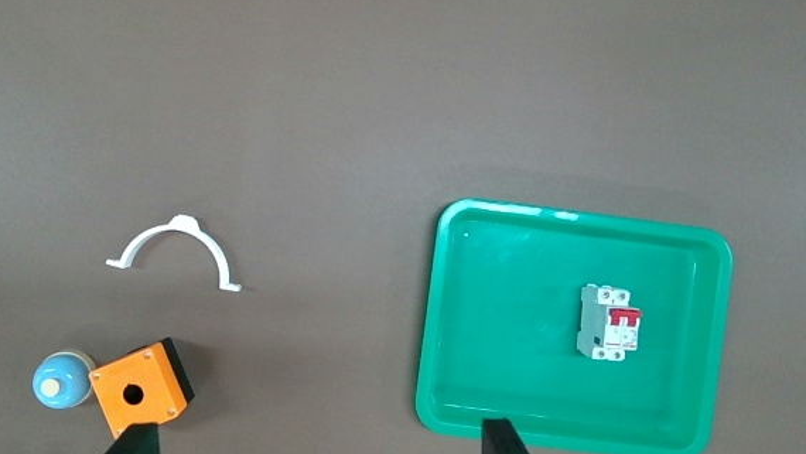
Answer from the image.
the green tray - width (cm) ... 32.8
